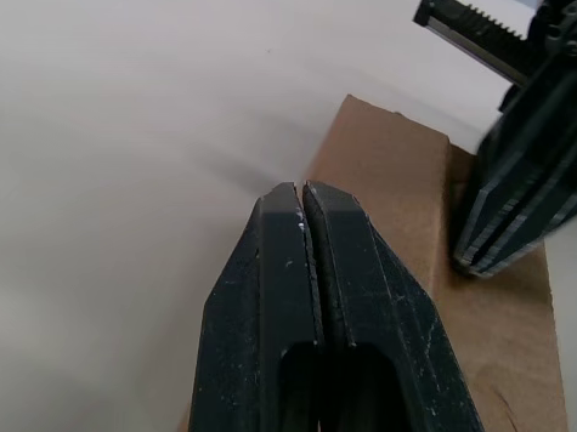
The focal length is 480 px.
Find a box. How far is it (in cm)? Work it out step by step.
Pixel: (389, 172)
Edges: (345, 99), (567, 418)
Size in pixels = √((567 − 345)² + (418 − 99)²) = 389 px
Actual size ≈ 9.7 cm
Distance = focal length × actual size / size in pixels = 480 × 9.7 / 389 = 12.0 cm
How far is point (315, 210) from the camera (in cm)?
7.9
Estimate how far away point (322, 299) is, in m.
0.065
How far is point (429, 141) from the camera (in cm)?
13.3
